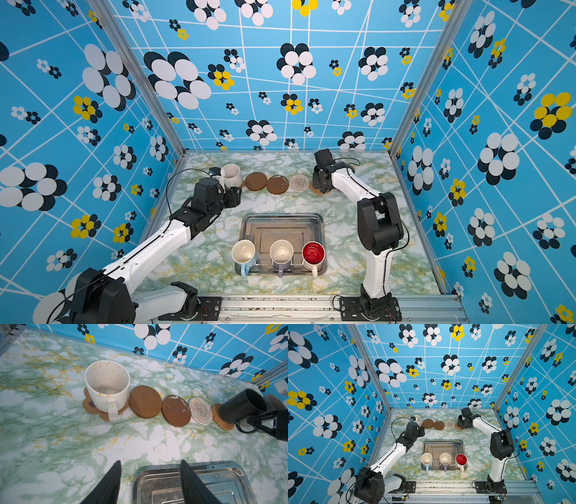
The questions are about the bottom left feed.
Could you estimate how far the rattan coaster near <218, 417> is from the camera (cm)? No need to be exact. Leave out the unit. 39
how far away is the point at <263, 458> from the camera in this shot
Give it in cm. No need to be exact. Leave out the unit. 37
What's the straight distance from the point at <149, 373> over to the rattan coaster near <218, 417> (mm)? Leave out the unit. 313
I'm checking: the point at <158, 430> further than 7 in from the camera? Yes
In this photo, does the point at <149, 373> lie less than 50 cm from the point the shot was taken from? Yes
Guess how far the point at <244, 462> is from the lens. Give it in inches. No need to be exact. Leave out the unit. 13
